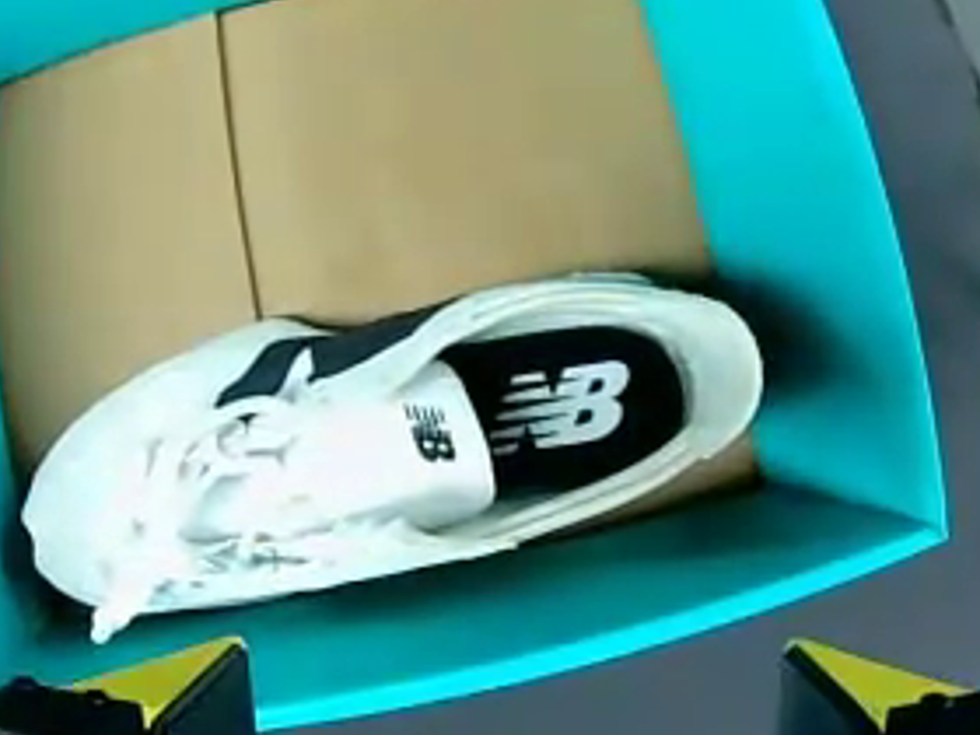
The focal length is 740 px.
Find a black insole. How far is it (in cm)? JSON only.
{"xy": [572, 400], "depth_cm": 27.7}
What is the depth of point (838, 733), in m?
0.08
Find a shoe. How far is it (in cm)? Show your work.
Pixel: (281, 460)
Endpoints: (366, 327), (419, 569)
Apparent size = √((419 − 366)² + (569 − 327)²) = 248 px
Actual size ≈ 8.2 cm
Depth = focal length × actual size ÷ apparent size = 740 × 8.2 ÷ 248 = 24.5 cm
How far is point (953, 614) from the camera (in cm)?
35.6
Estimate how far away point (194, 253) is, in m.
0.31
